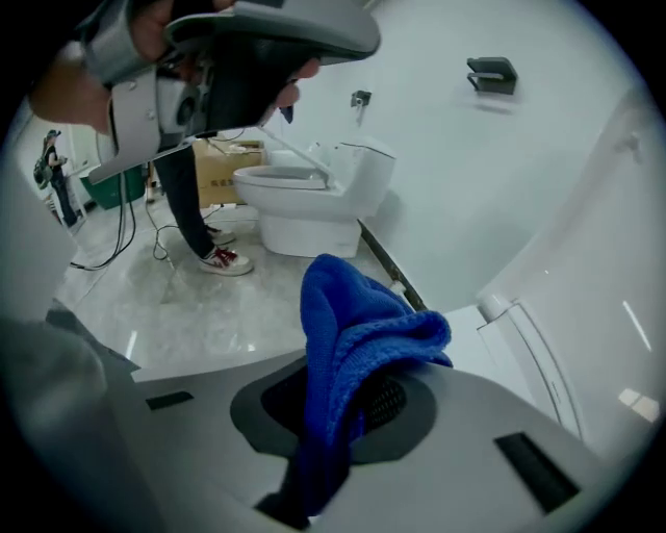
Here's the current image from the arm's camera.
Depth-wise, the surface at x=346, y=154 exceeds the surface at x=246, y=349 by 0.259 meters.
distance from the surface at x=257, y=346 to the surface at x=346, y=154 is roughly 0.965 meters
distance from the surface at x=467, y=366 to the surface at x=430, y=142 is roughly 0.902 meters
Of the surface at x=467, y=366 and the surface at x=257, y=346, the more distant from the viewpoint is the surface at x=257, y=346.
